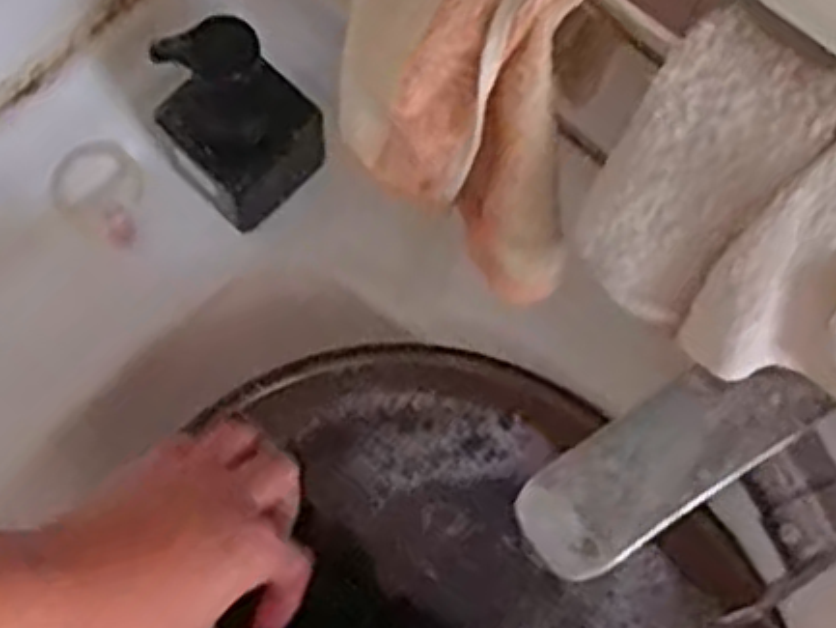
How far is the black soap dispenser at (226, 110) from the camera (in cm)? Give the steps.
Opposite edges: (156, 40), (288, 200)
Actual size ≈ 11.0 cm
Size in pixels = √((288 − 156)² + (200 − 40)²) = 207 px
Focal length ≈ 1200 px
Distance from the camera = focal length × actual size ÷ size in pixels = 1200 × 11.0 ÷ 207 = 63.8 cm
